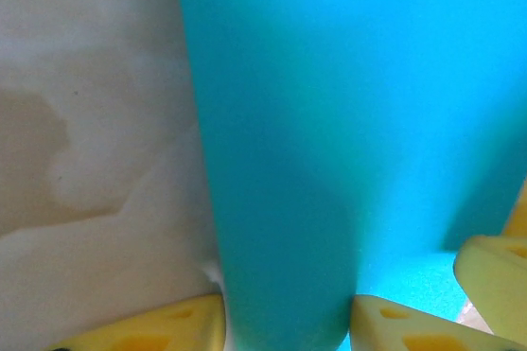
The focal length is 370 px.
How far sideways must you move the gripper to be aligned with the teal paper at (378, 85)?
20 millimetres to the right
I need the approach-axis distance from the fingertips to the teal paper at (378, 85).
12 millimetres
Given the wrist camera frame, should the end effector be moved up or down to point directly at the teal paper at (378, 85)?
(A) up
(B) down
(A) up
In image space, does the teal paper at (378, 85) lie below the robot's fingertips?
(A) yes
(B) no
(B) no
